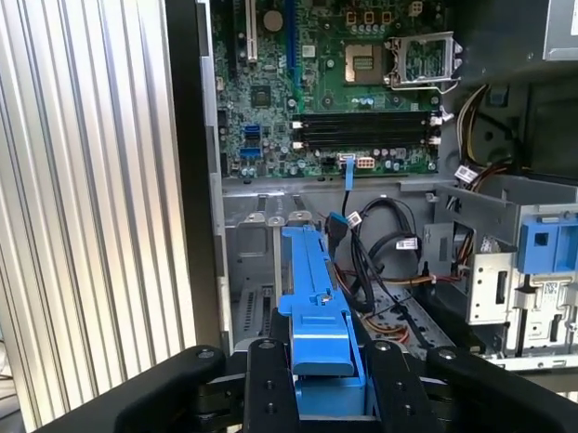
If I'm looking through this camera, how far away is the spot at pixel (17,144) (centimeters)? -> Roughly 40.5 centimeters
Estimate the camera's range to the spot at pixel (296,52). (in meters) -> Roughly 0.384 meters
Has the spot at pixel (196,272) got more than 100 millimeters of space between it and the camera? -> Yes
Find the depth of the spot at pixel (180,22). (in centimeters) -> Roughly 23.0 centimeters
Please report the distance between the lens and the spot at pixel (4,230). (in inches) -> Roughly 16.7 inches
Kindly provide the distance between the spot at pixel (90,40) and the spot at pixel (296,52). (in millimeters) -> Roughly 220 millimeters
